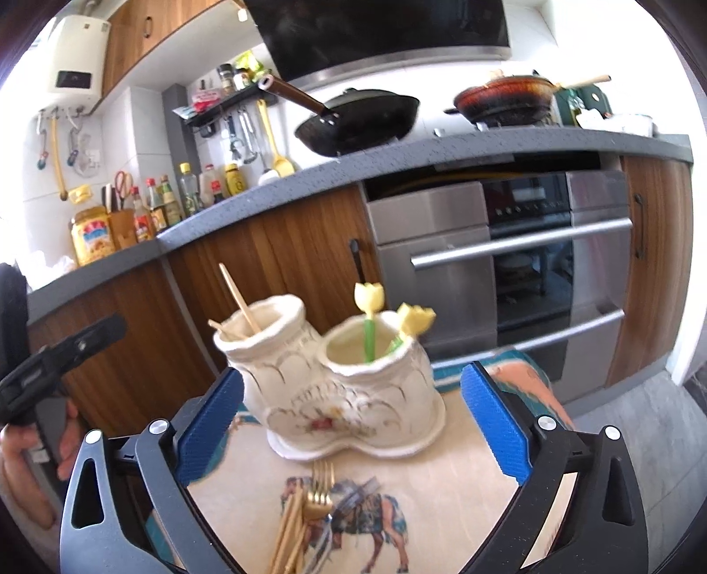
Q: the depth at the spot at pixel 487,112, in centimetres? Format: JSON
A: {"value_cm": 54.6}
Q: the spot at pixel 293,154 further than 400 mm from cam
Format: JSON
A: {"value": true}
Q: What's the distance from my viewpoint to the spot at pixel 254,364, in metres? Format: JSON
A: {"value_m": 0.189}
